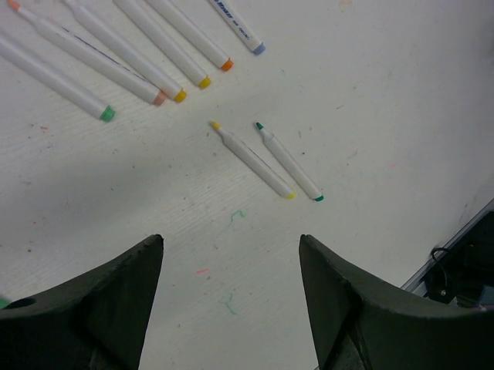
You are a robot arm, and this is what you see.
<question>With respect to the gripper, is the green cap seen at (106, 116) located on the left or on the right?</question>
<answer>left</answer>
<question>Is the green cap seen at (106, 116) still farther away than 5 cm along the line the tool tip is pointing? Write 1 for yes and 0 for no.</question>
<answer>1</answer>
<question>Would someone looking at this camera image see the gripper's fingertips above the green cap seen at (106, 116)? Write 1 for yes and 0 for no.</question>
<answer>0</answer>
